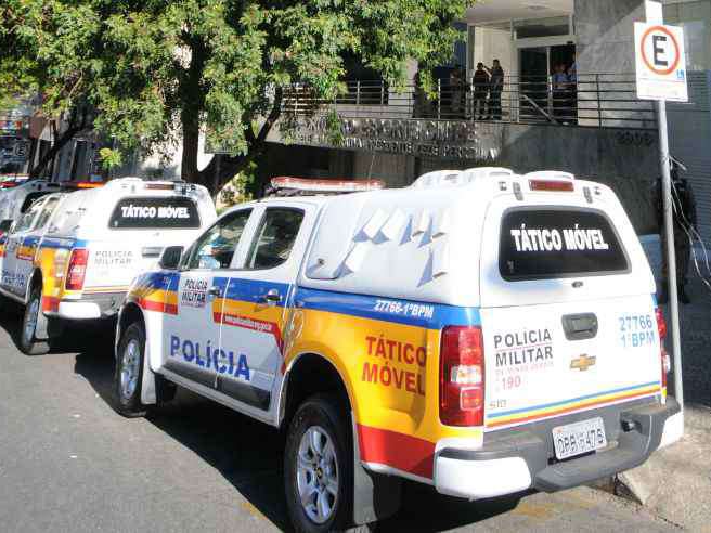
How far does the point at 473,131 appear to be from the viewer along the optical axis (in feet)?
53.2

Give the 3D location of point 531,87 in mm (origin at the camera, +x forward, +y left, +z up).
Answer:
(22283, -5405, 5504)

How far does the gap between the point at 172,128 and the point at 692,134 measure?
376 inches

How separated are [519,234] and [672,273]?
2.14 meters

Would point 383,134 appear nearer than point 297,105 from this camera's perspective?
No

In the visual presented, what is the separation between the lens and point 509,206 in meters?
3.85

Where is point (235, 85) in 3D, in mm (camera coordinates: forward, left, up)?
(11271, 1827, 2776)

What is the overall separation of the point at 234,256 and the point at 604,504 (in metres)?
3.11

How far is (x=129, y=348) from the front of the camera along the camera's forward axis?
22.4 feet

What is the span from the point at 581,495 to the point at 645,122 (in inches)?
451

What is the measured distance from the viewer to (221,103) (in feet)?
36.4

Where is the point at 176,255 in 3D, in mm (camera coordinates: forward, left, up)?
(6359, 1540, 98)

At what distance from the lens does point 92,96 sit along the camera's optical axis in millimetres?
11661

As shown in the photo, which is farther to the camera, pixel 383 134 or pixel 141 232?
pixel 383 134

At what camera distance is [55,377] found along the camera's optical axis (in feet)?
27.1

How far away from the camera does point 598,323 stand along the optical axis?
3.94 metres

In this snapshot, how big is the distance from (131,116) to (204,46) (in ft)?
5.33

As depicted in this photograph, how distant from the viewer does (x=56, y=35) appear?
1178cm

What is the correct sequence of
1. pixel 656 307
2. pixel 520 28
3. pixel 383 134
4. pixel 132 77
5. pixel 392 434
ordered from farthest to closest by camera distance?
pixel 520 28, pixel 383 134, pixel 132 77, pixel 656 307, pixel 392 434

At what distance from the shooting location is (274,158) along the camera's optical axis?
26.4m

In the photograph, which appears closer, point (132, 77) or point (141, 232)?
point (141, 232)

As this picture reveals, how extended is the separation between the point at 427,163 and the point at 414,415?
17.5 m

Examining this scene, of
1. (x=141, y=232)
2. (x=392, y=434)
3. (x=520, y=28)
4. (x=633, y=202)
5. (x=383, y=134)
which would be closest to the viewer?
(x=392, y=434)
